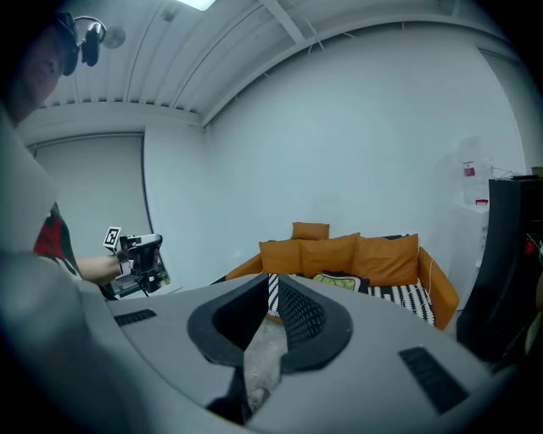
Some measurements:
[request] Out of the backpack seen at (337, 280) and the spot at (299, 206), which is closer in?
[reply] The backpack seen at (337, 280).
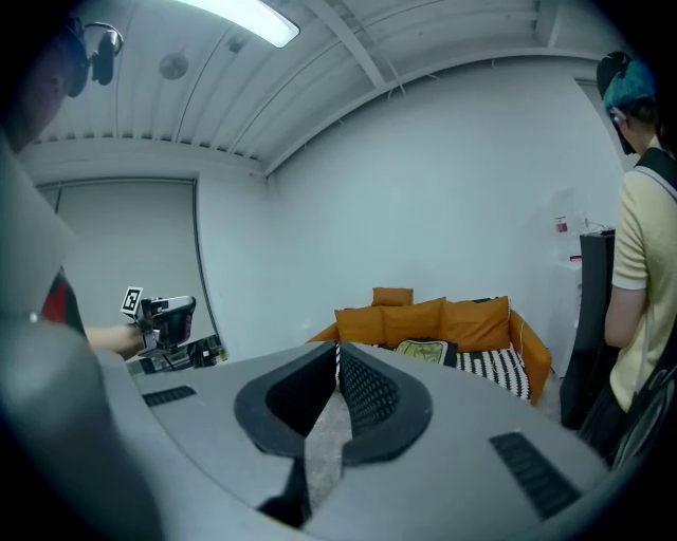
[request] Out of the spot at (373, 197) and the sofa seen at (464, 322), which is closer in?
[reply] The sofa seen at (464, 322).
